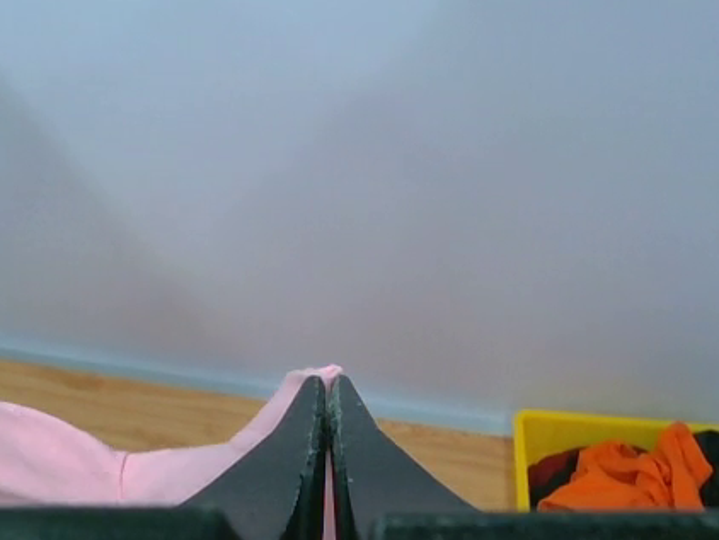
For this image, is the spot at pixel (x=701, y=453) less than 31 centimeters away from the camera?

Nope.

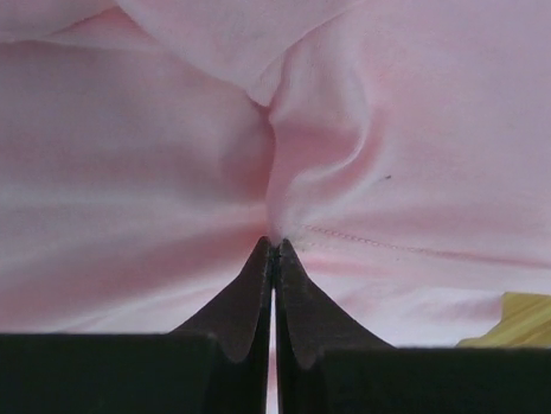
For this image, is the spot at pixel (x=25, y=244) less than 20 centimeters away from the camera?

Yep.

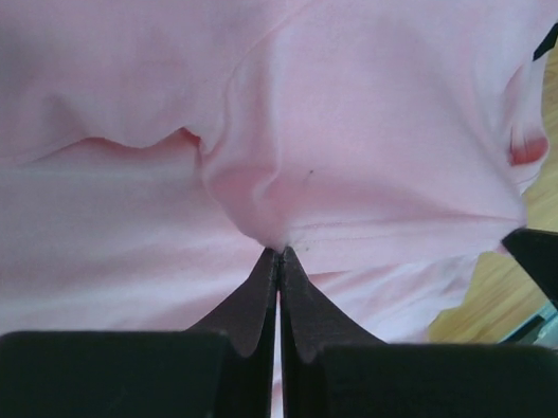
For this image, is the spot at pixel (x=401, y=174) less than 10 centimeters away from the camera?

Nope.

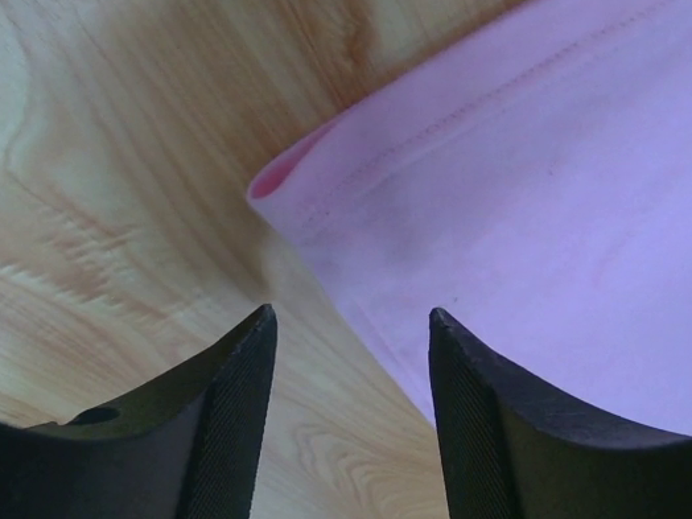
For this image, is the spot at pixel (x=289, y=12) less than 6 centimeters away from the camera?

Nope.

